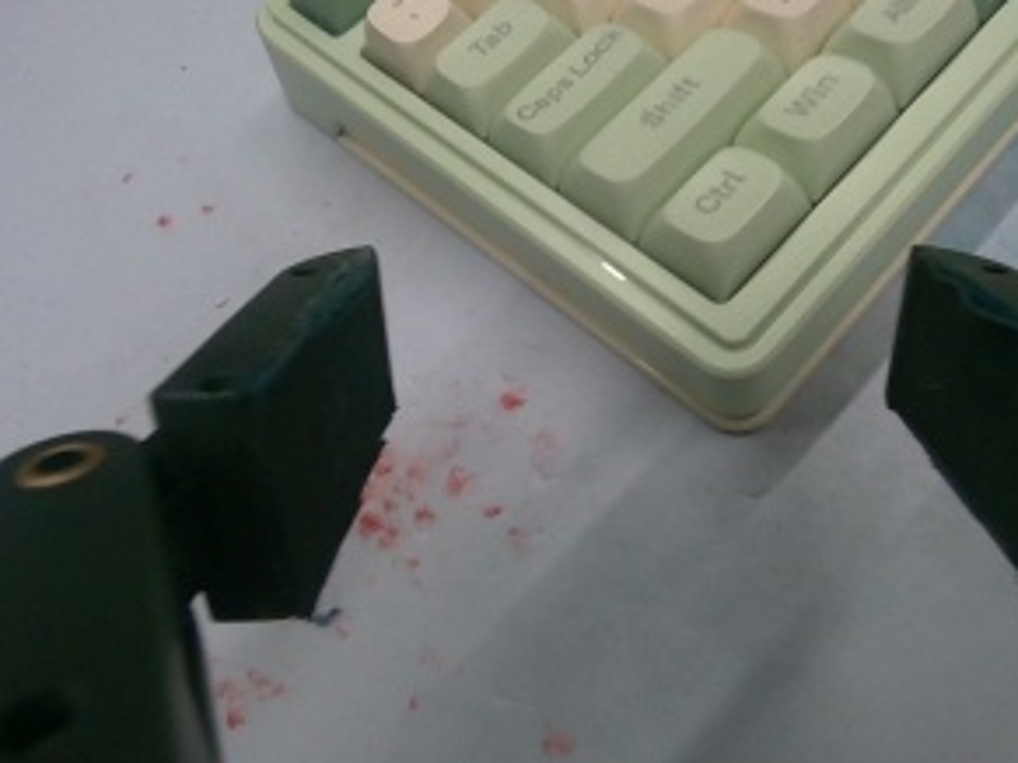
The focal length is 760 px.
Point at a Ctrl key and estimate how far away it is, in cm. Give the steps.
Position in the image: (739, 208)
Edges: (676, 271), (778, 170)
Apparent span = sqrt((778 - 676)^2 + (271 - 170)^2) = 144 px
Actual span ≈ 2.2 cm
Distance from the camera = focal length * actual span / apparent span = 760 * 2.2 / 144 = 11.6 cm
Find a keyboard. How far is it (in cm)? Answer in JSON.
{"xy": [697, 110], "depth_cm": 12.5}
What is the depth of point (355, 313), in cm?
9.5
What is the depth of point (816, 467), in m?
0.124
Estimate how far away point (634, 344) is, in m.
0.129
